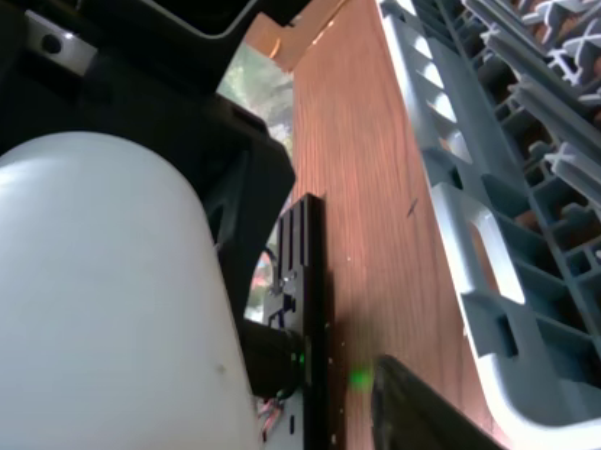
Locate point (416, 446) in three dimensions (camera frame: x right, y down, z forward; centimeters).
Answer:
(1.7, 3.4, 7.4)

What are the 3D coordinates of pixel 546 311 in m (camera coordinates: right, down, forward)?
(0.121, 0.043, 0.249)

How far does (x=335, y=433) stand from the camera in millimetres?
386

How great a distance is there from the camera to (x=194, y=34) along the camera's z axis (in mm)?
131

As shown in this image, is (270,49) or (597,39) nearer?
(597,39)

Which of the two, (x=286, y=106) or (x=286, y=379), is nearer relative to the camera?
(x=286, y=379)

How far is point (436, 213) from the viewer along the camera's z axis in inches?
9.76

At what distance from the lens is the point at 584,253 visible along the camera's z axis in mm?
269

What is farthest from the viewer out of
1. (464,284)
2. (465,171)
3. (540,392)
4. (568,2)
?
(568,2)

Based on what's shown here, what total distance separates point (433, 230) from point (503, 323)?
177 mm

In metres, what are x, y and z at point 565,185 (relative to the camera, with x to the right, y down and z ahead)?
(0.156, -0.023, 0.299)

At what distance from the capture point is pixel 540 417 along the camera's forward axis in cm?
17.8

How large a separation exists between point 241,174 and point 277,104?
2.231 feet

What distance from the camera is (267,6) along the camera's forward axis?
131 millimetres

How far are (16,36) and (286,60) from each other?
2.429 ft

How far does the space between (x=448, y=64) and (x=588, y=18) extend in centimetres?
9.0

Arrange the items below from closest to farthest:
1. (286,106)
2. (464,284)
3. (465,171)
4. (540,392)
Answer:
(540,392) < (464,284) < (465,171) < (286,106)

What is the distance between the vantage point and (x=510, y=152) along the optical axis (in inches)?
13.05

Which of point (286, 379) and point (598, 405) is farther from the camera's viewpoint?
point (286, 379)

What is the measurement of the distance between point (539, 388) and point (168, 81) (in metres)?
0.178

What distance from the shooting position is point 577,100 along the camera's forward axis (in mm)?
307

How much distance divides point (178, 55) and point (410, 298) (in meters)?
0.292

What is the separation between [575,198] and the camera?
0.292 meters
